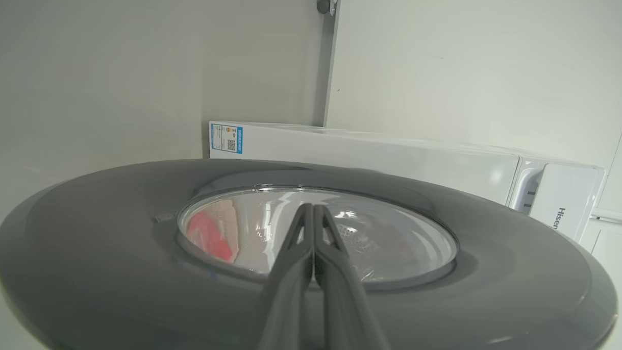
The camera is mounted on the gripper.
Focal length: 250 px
> Is the distance from the camera to the spot at pixel (140, 108) greater than the distance to the spot at pixel (179, 106)?
no
> Is the distance from the camera to the spot at pixel (99, 91) greater than the distance to the spot at pixel (175, 17)?
no
> please estimate depth for the spot at pixel (134, 60)
Answer in millimeters. Reply in plain English.
483 mm, roughly.
> Measure the spot at pixel (94, 133) to the spot at pixel (175, 17), straight line. Answer in millimeters. Reply in plain English.
Best guess: 310 mm.
> What distance separates the spot at pixel (102, 11) from the spot at pixel (99, 91)? Answer in millimeters. Reply in plain English.
They're about 136 mm apart.
> Give me the range from the camera to the spot at pixel (102, 11). Answer in millimeters. Reply in plain English.
It's 427 mm away.
> camera to the spot at pixel (94, 133) distance pls
Answer in millimeters. Reply in plain English.
Around 430 mm.
> I want to know how far the spot at pixel (140, 108) is from the spot at pixel (134, 60). Answer in millimeters. Reply in plain English.
Best guess: 89 mm.
